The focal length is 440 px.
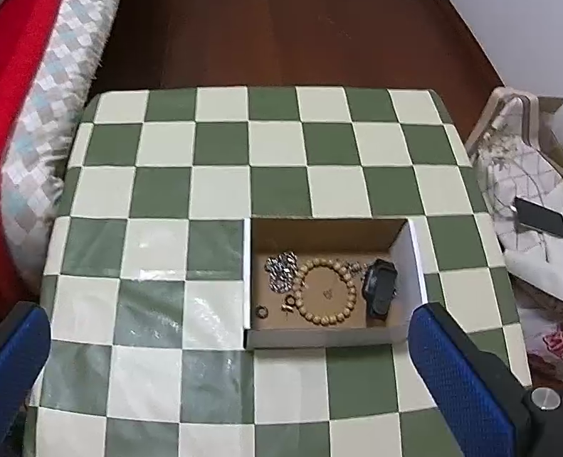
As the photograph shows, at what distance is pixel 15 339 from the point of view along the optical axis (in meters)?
0.088

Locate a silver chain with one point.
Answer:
(280, 270)

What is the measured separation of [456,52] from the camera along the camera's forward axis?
4.827ft

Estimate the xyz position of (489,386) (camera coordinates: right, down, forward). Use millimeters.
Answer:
(45, 35, 83)

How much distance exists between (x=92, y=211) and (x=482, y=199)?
20.66 inches

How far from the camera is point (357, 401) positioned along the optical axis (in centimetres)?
43.2

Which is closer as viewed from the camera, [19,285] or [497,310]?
[497,310]

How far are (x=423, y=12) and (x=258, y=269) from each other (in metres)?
1.561

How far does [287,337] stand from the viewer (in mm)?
412

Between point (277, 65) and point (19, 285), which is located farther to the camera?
point (277, 65)

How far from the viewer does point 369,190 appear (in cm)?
56.3

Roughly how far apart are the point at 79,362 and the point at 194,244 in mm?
191

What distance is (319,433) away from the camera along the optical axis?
41.3 cm

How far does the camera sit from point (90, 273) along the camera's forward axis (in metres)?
0.470

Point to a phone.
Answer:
[539, 219]

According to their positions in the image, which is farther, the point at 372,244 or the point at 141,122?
the point at 141,122

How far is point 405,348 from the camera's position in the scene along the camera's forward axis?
0.464 metres

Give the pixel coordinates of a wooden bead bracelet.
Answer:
[325,289]

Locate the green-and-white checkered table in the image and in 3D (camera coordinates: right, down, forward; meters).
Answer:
[223,442], at (-0.051, 0.217, 0.399)

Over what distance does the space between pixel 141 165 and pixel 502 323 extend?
0.506 metres

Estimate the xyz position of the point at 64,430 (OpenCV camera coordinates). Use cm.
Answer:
(-21.6, 21.8, 38.0)

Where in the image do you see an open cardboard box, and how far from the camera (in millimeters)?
(418, 264), 437 millimeters
